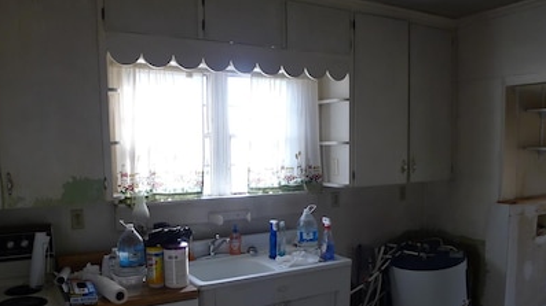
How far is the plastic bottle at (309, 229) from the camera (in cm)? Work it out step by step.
Edge pixels: (309, 204), (309, 252)
Physical span ≈ 30.8 cm
Span in the image = 252 − 204 = 48 px
Focal length ≈ 470 px
Depth = focal length × physical span / span in the image = 470 × 30.8 / 48 = 301.6 cm
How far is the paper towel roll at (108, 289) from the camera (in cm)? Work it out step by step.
Edge pixels: (89, 276), (125, 301)
Physical span ≈ 19.7 cm
Span in the image = √((125 − 89)² + (301 − 276)²) = 44 px
Depth = focal length × physical span / span in the image = 470 × 19.7 / 44 = 210.4 cm
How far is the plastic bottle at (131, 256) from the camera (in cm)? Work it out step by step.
Edge pixels: (128, 222), (132, 282)
Physical span ≈ 30.2 cm
Span in the image = √((132 − 128)² + (282 − 222)²) = 60 px
Depth = focal length × physical span / span in the image = 470 × 30.2 / 60 = 236.6 cm
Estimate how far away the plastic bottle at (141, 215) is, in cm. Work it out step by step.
Edge pixels: (135, 194), (146, 233)
Physical span ≈ 22.2 cm
Span in the image = √((146 − 135)² + (233 − 194)²) = 41 px
Depth = focal length × physical span / span in the image = 470 × 22.2 / 41 = 254.5 cm
